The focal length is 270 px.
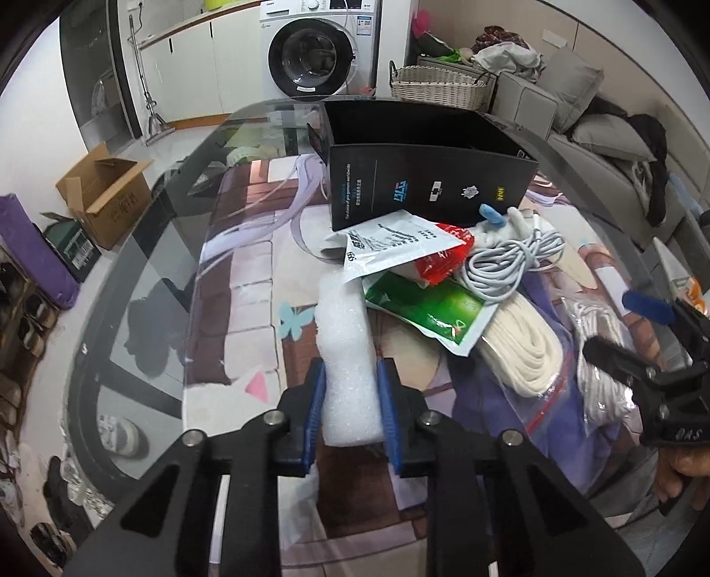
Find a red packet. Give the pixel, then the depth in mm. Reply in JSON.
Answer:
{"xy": [444, 262], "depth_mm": 144}

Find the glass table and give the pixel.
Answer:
(147, 275)

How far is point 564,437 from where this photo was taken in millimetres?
119

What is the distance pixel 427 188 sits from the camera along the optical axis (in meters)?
0.187

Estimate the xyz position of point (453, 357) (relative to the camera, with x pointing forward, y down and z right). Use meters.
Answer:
(0.154, 0.037, 0.060)

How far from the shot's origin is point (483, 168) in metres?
0.175

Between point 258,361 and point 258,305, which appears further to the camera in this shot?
point 258,305

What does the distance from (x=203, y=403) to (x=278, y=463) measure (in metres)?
0.095

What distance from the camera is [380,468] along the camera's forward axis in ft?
0.387

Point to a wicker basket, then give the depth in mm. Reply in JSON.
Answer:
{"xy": [439, 87], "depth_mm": 802}

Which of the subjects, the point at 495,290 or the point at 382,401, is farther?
the point at 495,290

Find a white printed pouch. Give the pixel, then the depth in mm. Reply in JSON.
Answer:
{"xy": [395, 242], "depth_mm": 145}

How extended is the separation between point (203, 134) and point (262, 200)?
1773 mm

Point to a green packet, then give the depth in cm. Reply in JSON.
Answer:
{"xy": [426, 311], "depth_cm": 15.0}

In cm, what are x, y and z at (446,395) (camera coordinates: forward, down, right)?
(14.1, 5.7, 5.3)

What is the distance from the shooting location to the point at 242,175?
0.261 metres

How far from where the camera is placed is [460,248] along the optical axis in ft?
0.498

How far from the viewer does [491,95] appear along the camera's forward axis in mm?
1038

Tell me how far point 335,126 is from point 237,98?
167.4cm

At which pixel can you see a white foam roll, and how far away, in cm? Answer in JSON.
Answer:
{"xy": [346, 351], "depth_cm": 11.6}

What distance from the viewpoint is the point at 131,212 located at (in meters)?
0.828

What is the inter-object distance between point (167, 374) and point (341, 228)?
0.165 metres

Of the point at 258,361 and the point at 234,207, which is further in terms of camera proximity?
the point at 234,207
